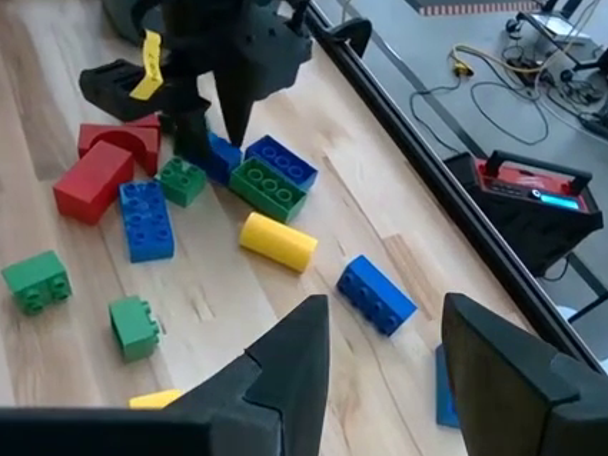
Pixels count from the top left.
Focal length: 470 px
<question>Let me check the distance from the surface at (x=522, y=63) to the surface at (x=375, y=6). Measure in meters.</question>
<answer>1.02 meters</answer>
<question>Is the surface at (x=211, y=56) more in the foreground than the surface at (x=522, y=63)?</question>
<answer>yes</answer>
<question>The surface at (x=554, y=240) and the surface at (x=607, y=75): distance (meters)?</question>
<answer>2.42 meters</answer>
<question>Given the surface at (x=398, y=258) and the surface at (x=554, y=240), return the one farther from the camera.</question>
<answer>the surface at (x=554, y=240)</answer>
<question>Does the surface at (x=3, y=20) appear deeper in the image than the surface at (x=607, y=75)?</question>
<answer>no</answer>
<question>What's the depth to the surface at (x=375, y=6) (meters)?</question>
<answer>2.90 meters</answer>
